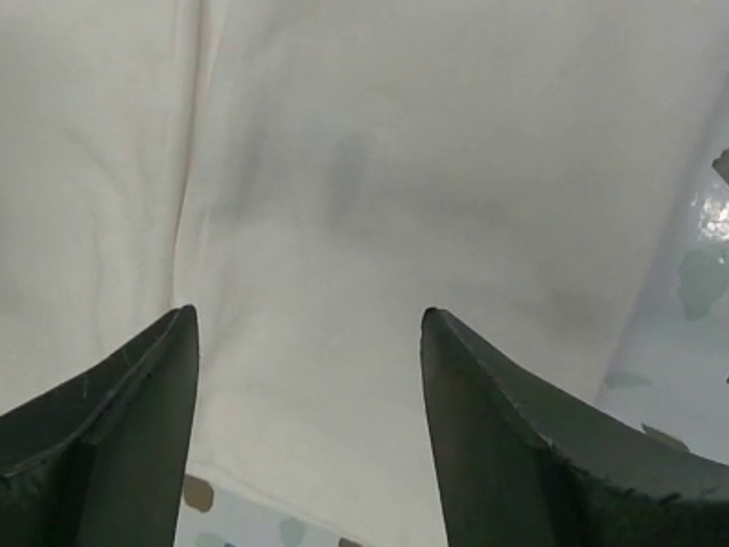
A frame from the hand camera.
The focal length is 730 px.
How much distance separates the camera from pixel (698, 479) (cm)? Answer: 6.9cm
Report the depth value at pixel (477, 376). Answer in cm. Answer: 10.7cm
does pixel (411, 518) sit closer to the lens than pixel (691, 179) does
Yes or no? Answer: No
Find the depth of pixel (523, 104). Answer in cm. Answer: 18.3cm
Depth reading at pixel (358, 41) (cm)? Answer: 18.9cm
How far back from the lens is pixel (10, 422) (cm)? Answer: 8.6cm
Calculate the distance from pixel (477, 376) to pixel (523, 104). Answer in cm. Answer: 9.8cm
